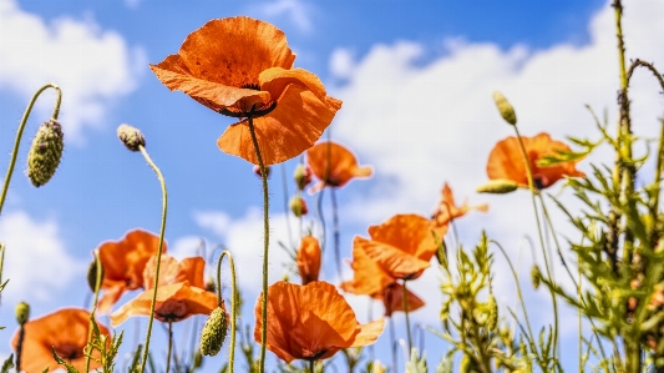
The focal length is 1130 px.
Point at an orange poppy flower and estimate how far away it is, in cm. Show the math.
Pixel: (252, 86)
Edge pixels: (184, 41), (319, 136)
Apparent size = sqrt((319 - 184)^2 + (136 - 41)^2) = 165 px
Actual size: about 6.2 cm
Depth = focal length * actual size / apparent size = 1130 * 6.2 / 165 = 42.5 cm
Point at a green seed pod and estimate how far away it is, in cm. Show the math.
Pixel: (45, 152)
Edge pixels: (36, 186), (55, 120)
Apparent size = sqrt((55 - 36)^2 + (186 - 120)^2) = 69 px
Actual size: about 2.4 cm
Depth = focal length * actual size / apparent size = 1130 * 2.4 / 69 = 39.3 cm
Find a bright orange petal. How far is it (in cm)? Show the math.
Pixel: (282, 127)
Edge pixels: (223, 151), (339, 101)
Apparent size = sqrt((339 - 223)^2 + (151 - 101)^2) = 126 px
Actual size: about 4.8 cm
Depth = focal length * actual size / apparent size = 1130 * 4.8 / 126 = 43.0 cm
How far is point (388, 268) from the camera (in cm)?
61.5
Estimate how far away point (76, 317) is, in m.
0.599
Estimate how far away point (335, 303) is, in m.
0.463
